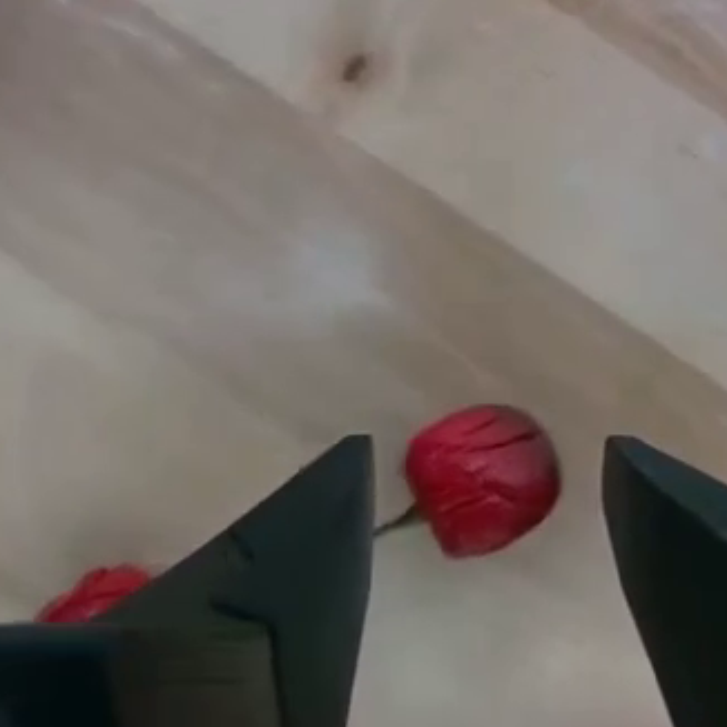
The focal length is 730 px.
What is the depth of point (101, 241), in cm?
11.2
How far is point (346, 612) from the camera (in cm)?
8.3
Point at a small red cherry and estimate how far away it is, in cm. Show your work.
Location: (480, 478)
Opposite edges: (418, 513), (550, 439)
Size in the image = sqrt((550 - 418)**2 + (513 - 439)**2) = 151 px
Actual size ~ 2.4 cm
Depth = focal length * actual size / size in the image = 730 * 2.4 / 151 = 11.6 cm
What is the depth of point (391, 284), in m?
0.113
